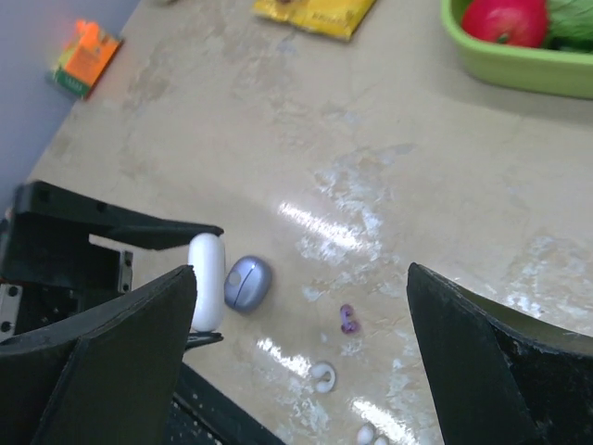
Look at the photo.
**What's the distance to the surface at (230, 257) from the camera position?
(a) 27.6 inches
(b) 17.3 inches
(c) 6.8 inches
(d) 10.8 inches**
b

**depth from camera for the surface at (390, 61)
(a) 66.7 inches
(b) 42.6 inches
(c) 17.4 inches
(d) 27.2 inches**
c

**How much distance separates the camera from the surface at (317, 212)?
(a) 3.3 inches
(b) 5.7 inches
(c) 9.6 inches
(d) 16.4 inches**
d

